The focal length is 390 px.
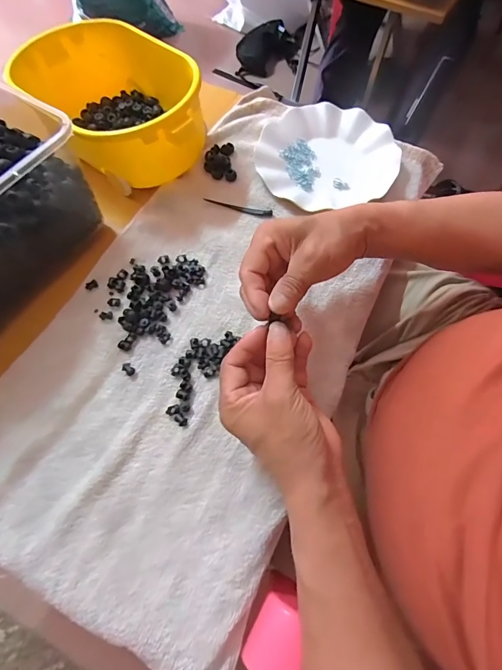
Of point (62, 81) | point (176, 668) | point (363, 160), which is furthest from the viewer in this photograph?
point (62, 81)

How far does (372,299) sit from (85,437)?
0.315 metres

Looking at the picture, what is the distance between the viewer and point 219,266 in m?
0.448

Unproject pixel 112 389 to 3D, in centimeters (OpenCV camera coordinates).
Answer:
(-13.1, 4.8, 41.4)

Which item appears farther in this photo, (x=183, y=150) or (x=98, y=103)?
(x=98, y=103)

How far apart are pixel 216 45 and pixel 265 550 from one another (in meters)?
1.636

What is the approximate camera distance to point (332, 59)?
126.7cm

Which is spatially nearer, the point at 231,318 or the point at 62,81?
the point at 231,318

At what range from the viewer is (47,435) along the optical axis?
40.8 cm

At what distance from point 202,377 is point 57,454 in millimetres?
144

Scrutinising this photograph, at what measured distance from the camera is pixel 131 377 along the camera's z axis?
41.5cm

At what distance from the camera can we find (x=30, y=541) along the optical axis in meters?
0.373

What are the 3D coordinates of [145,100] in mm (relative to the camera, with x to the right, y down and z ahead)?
(-144, -334, 537)

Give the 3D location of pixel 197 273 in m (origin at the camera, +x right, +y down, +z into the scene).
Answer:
(-0.056, -0.073, 0.445)

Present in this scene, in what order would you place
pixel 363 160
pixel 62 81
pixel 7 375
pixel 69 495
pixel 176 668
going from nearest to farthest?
pixel 176 668 < pixel 69 495 < pixel 7 375 < pixel 363 160 < pixel 62 81

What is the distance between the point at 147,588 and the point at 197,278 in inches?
11.02

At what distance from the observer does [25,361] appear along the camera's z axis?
0.436 meters

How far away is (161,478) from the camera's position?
37.6 cm

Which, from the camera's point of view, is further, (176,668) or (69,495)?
(69,495)

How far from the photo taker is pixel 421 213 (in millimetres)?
350

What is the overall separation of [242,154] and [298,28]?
1.289m

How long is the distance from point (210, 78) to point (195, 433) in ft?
4.793

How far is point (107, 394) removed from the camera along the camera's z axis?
414mm
